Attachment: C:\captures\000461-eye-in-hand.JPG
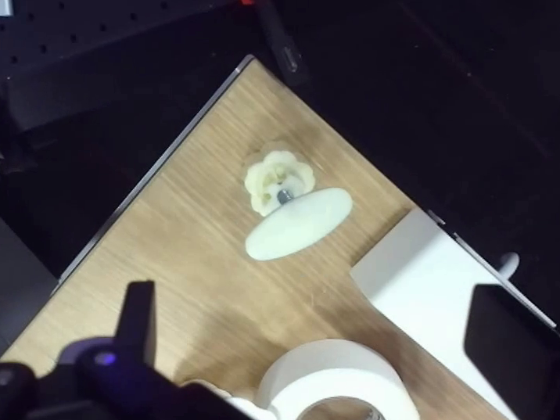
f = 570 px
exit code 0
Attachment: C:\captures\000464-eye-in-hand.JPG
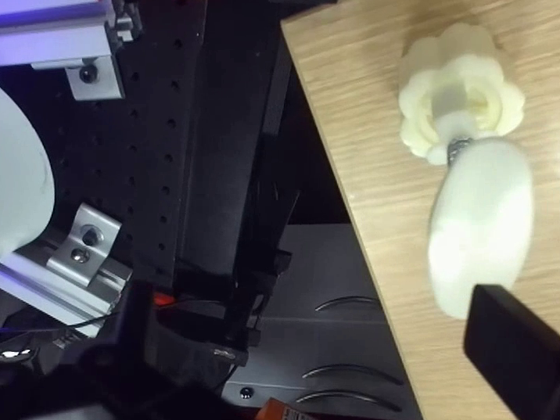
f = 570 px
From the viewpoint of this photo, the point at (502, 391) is fifteen centimetres away.
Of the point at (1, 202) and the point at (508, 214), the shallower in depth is the point at (508, 214).
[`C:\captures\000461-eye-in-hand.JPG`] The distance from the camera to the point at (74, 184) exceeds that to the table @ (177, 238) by seventy-seven centimetres.
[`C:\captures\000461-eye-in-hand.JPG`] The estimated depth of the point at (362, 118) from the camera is one hundred thirty-six centimetres.
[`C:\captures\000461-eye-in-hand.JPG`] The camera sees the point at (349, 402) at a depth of fifty-four centimetres.
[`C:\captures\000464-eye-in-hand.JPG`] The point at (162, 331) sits forty-three centimetres from the camera.
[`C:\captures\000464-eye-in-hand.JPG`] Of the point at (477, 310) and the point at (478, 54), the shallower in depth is the point at (477, 310).
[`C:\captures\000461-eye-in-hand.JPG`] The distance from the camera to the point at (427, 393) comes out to fifty-six centimetres.
